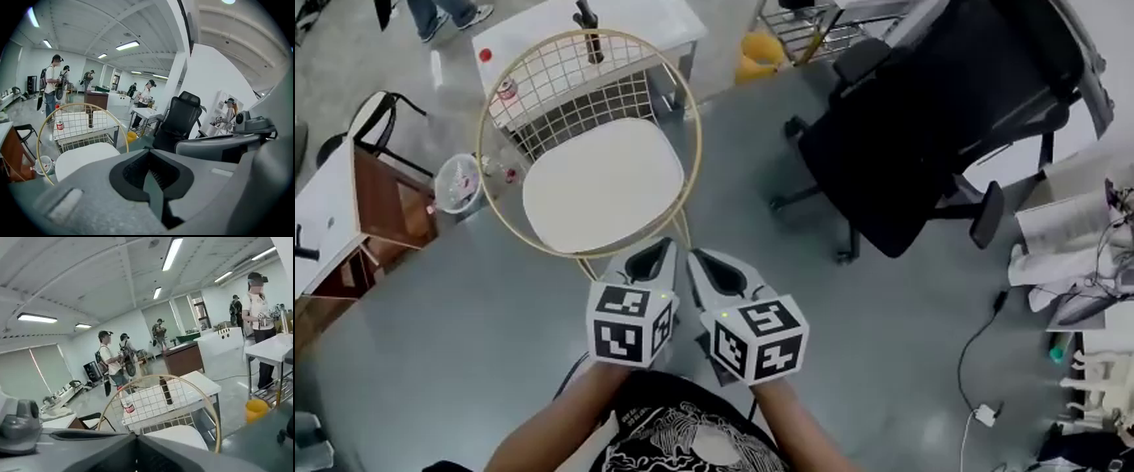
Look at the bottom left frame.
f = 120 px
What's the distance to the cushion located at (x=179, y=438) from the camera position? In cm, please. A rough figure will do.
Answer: Around 45 centimeters
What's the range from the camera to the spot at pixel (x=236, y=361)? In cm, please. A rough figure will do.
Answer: Around 261 centimeters
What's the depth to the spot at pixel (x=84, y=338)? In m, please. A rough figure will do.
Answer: Around 5.55 meters
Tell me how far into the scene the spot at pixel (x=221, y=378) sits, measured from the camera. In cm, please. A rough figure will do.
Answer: Around 224 centimeters
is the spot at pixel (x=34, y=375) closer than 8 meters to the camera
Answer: Yes
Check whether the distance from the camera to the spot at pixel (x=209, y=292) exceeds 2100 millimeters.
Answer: Yes
